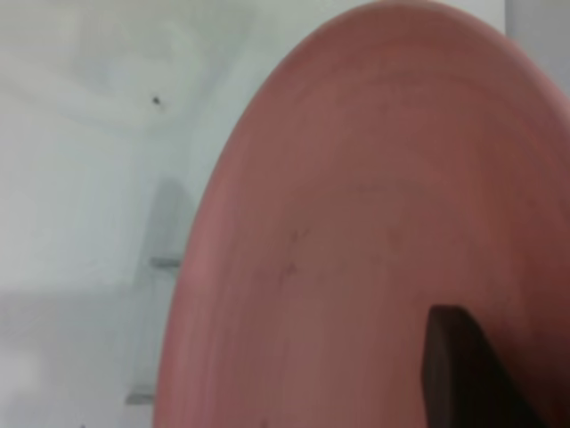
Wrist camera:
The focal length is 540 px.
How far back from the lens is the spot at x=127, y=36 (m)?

0.36 m

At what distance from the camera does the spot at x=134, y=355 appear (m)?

0.35 m

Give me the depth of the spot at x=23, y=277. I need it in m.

0.32 m

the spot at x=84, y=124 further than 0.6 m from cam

no

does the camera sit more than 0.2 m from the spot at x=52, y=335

yes

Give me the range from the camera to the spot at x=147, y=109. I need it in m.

0.37 m

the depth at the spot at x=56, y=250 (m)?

0.33 m

